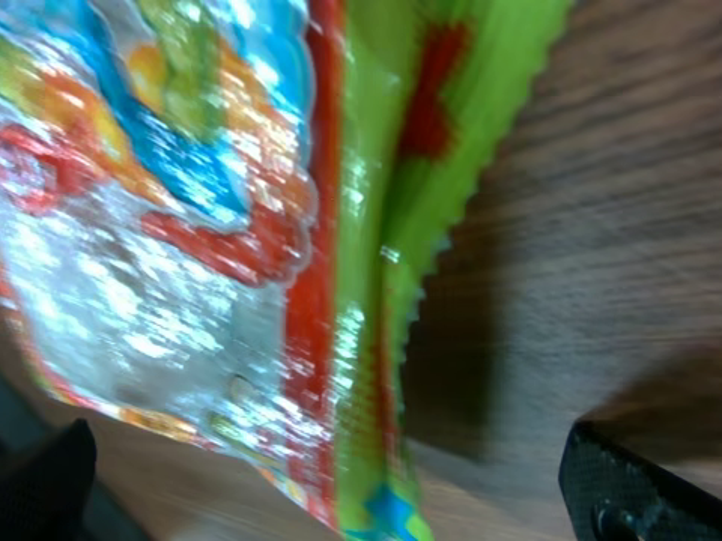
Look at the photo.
To have my jaws aim straight at the candy bag at 148,140, which way in my camera view: up or down? Move up in the image.
Report the distance the candy bag at 148,140 lies ahead of the fingertips along the gripper's heading. Close to 0.5 centimeters.
Give the lateral move that would center the gripper on the candy bag at 148,140. For the candy bag at 148,140: 2.8 centimeters to the left.
